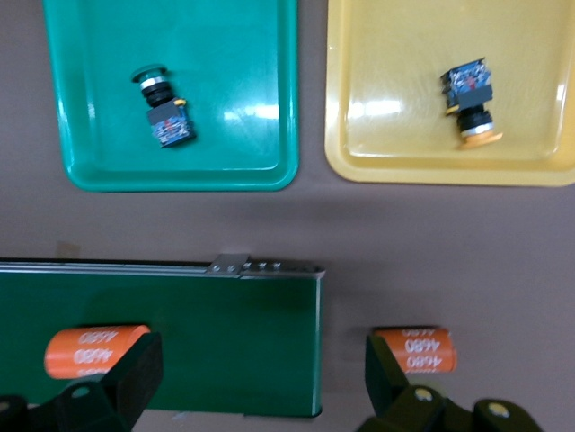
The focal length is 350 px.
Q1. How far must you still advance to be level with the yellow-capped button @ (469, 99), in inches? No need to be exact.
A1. 7 inches

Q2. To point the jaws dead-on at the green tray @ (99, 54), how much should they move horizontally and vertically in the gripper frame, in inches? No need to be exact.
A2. 8 inches left, 8 inches up

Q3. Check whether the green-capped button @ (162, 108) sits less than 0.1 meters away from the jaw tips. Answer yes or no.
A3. no

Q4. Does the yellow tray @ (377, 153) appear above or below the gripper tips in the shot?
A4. above

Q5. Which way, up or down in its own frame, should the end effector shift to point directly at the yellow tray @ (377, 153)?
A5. up

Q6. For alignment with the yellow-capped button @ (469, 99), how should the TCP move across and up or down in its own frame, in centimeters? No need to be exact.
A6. 18 centimeters right, 15 centimeters up

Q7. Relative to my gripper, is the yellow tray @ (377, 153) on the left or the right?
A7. right

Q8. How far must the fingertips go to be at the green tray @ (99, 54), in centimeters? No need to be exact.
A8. 37 centimeters

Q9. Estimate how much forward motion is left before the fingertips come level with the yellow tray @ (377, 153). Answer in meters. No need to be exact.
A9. 0.22 meters

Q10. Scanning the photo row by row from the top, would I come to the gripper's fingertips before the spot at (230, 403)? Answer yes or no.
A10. yes

